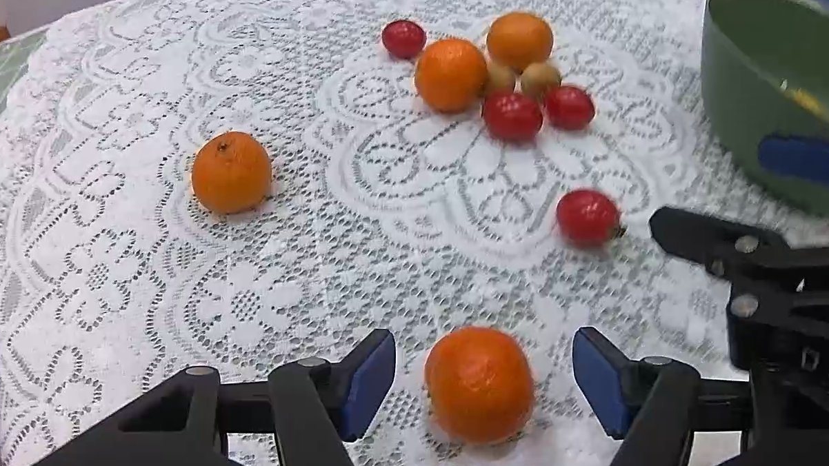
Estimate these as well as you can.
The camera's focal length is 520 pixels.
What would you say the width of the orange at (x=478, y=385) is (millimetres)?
37
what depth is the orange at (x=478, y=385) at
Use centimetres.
16.7
